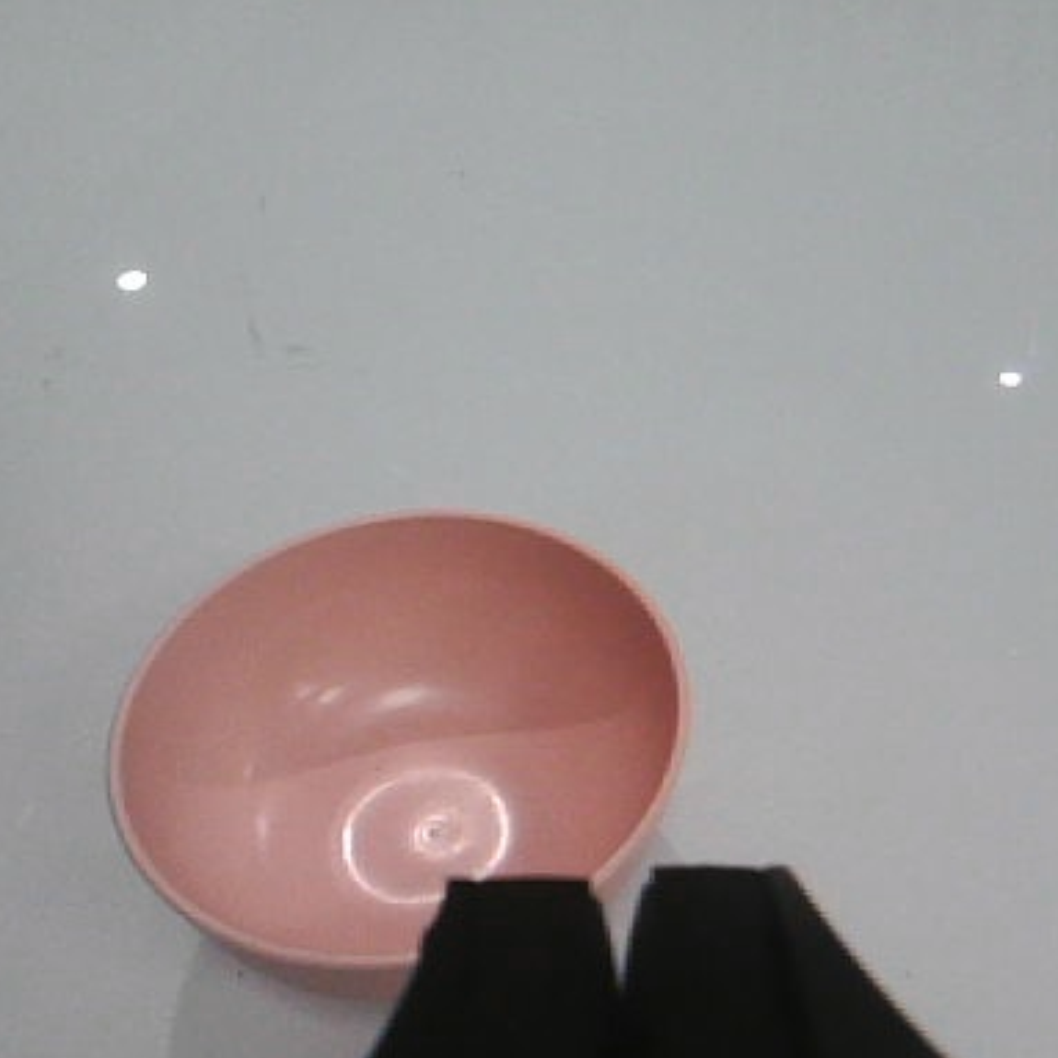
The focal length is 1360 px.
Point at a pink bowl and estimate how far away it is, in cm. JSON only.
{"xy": [410, 705], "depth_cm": 37.3}
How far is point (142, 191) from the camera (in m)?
0.61
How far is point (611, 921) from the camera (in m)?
0.33
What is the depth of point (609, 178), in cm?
60.0
